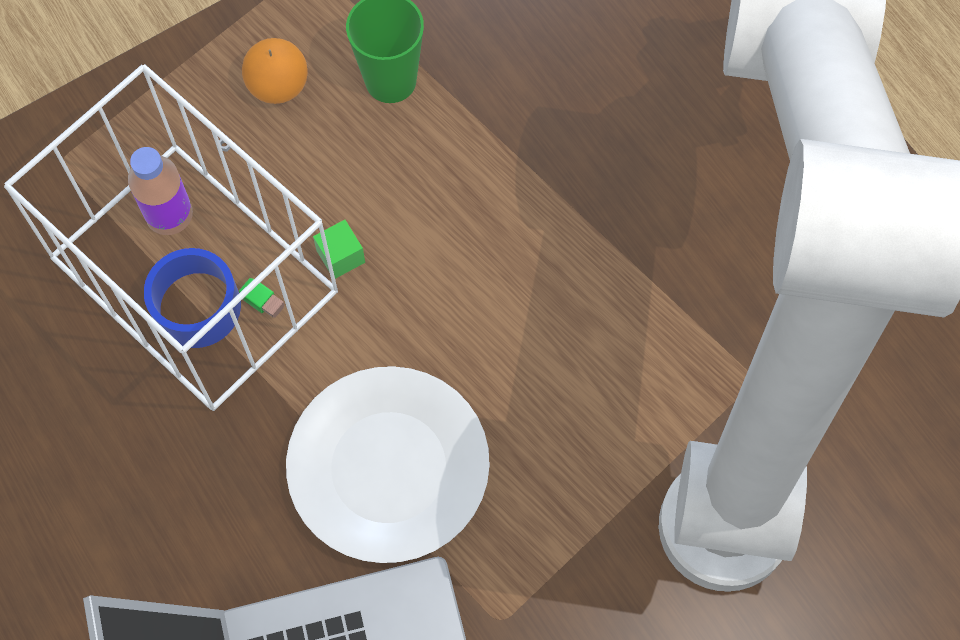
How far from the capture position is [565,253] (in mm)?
1647

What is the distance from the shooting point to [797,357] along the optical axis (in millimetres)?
1081

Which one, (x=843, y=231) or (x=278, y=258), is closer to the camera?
(x=843, y=231)

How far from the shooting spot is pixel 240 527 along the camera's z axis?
1.54 meters

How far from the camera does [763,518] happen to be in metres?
1.38

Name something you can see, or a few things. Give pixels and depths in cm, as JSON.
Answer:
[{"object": "plate", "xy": [387, 464], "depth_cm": 156.1}, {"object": "plug", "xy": [263, 299], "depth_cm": 161.0}]

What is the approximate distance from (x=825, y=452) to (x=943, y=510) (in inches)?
4.99

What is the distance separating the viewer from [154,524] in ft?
5.06

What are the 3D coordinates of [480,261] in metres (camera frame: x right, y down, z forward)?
(0.001, -0.061, 1.644)

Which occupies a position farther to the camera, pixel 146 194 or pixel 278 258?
pixel 146 194

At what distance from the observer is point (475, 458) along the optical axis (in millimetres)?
1550

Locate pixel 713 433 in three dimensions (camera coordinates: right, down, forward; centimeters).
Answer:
(23.5, 11.4, 157.6)

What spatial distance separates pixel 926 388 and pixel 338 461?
60.1 cm

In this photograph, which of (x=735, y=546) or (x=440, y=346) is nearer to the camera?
(x=735, y=546)

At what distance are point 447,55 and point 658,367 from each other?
427 millimetres

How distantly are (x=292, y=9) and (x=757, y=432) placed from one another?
81.4 cm

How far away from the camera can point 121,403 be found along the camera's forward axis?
1.59 meters

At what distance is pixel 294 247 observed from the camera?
4.787 feet
